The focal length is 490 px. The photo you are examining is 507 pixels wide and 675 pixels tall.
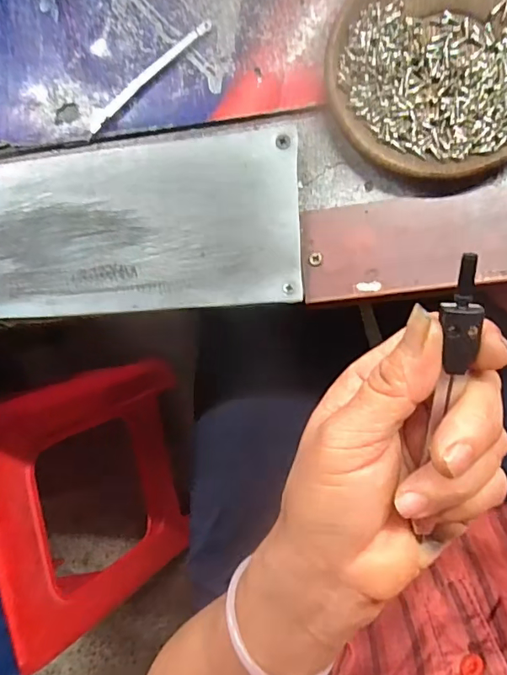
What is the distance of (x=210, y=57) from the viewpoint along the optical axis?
28.1 centimetres

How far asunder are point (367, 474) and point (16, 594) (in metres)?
0.46

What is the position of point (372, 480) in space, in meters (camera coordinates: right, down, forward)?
(0.044, 0.053, 0.183)

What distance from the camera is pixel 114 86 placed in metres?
0.29

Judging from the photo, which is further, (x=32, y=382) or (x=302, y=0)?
(x=32, y=382)

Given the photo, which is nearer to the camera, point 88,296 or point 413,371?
point 413,371

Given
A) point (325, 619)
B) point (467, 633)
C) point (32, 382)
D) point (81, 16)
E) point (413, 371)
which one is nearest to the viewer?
point (413, 371)

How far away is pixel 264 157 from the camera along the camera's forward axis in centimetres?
26.7

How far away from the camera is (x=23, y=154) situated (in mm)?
294

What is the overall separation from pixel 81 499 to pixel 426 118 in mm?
1006

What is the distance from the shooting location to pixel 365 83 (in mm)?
252

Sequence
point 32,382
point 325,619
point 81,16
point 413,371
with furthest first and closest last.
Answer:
1. point 32,382
2. point 81,16
3. point 325,619
4. point 413,371

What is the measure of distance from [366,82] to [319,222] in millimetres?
73

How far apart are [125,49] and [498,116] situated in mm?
210

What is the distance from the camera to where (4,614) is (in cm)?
47.7

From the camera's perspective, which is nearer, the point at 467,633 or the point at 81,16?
the point at 467,633

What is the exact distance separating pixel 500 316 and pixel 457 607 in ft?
0.61

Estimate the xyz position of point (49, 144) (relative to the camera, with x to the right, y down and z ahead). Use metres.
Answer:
(-0.122, -0.115, 0.294)

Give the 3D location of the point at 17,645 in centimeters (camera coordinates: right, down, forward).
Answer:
(-23.2, 30.3, 48.4)

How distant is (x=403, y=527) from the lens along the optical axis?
201 millimetres

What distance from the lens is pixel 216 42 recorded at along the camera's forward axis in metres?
0.28

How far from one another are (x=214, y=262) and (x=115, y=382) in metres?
0.51

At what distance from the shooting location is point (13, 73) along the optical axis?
302 mm
